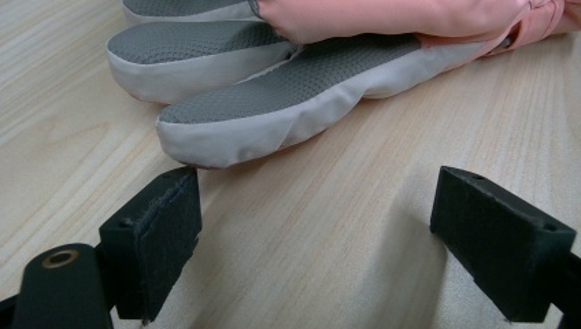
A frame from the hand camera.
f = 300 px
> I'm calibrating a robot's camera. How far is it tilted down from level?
approx. 62°
